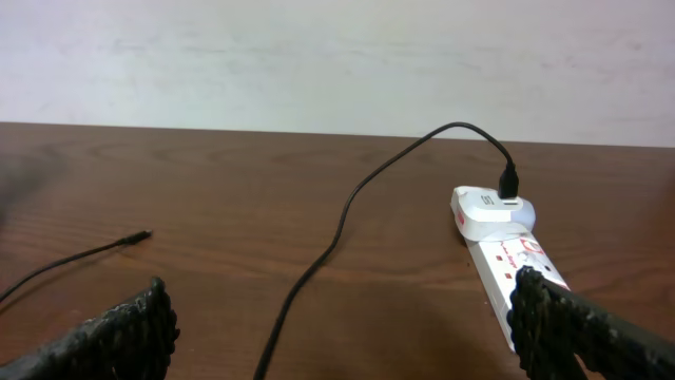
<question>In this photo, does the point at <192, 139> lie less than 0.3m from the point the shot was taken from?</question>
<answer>no</answer>
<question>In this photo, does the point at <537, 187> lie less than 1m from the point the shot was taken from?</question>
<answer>yes</answer>
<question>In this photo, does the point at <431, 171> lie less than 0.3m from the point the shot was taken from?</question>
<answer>no</answer>
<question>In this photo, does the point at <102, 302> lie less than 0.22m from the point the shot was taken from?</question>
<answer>no</answer>
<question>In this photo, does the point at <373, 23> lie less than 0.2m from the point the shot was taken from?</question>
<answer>no</answer>
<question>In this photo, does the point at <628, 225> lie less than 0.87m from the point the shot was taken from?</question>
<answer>yes</answer>
